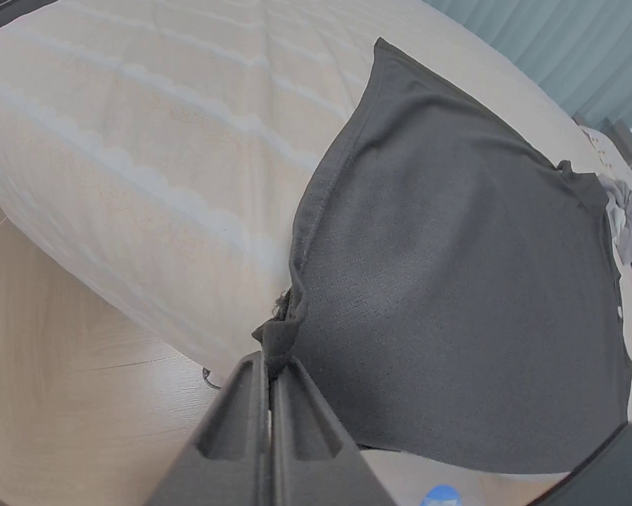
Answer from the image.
- The spot at 103,172 — depth? A rough figure will do.
- The spot at 103,172 sits about 12 cm away.
- Is the spot at 195,178 or the spot at 334,123 the nearer one?
- It's the spot at 195,178.
- How far away from the viewer does the spot at 88,187 sit? A rough figure will do.
- Roughly 12 cm from the viewpoint.
- Please tell me the depth of the spot at 214,334 as seen from the camera. A rough figure will do.
- Roughly 15 cm from the viewpoint.
- the camera and the spot at 257,313 less than 7 cm apart? Return a boolean.
- false
